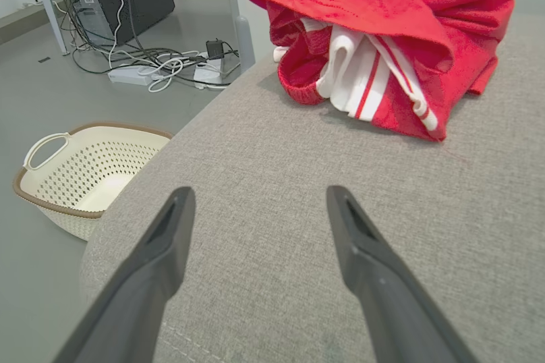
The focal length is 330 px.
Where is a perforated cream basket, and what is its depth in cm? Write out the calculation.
Pixel: (72, 185)
Endpoints: (43, 212), (117, 123)
Size in the image = √((117 − 43)² + (212 − 123)²) = 116 px
True size ≈ 26.2 cm
Distance from the camera = focal length × true size / size in the image = 330 × 26.2 / 116 = 74.5 cm
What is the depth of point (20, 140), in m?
1.108
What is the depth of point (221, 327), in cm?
17.0
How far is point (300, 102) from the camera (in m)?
0.280
